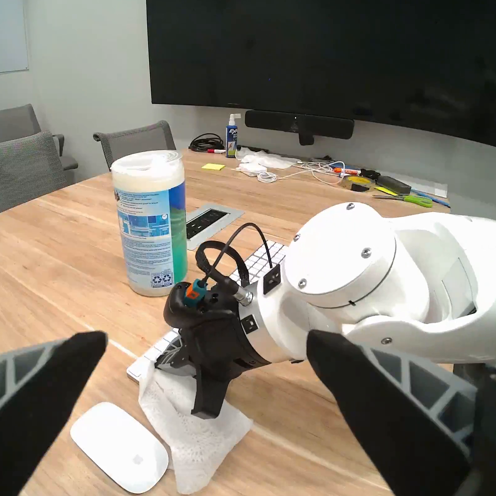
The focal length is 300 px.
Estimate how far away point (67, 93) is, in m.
2.05
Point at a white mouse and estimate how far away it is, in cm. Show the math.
Position in the image: (118, 444)
Opposite edges: (100, 468), (142, 424)
Apparent size = √((142 − 100)² + (468 − 424)²) = 61 px
Actual size ≈ 5.7 cm
Depth = focal length × actual size / apparent size = 300 × 5.7 / 61 = 28.0 cm
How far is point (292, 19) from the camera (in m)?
1.05
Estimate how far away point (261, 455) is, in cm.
28.8
